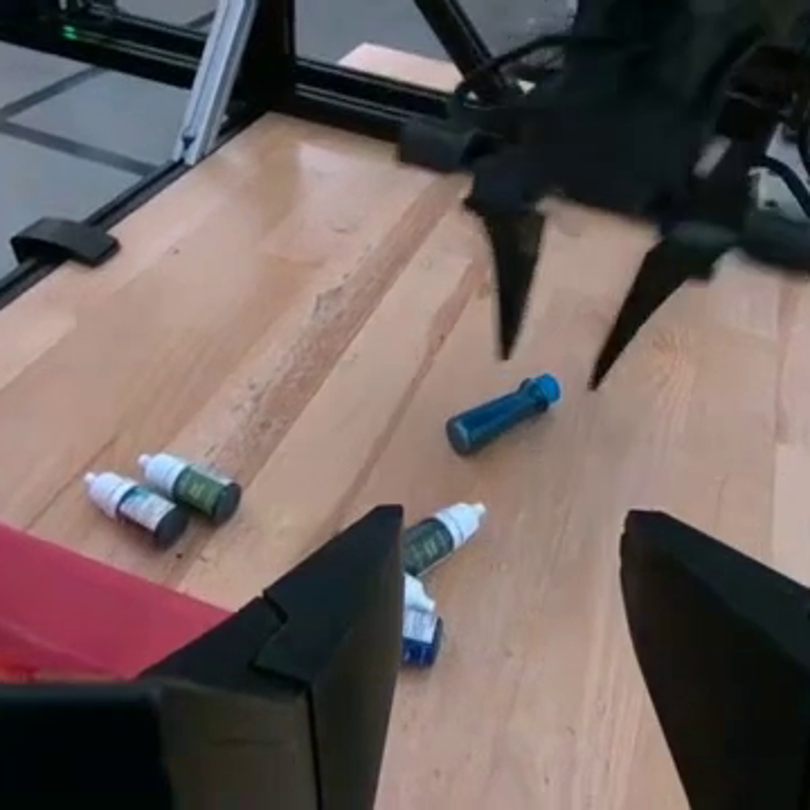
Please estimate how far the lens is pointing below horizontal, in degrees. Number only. 45
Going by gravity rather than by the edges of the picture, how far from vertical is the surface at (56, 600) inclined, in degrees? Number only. 16
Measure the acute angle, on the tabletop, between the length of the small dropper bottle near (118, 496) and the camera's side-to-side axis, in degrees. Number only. 27
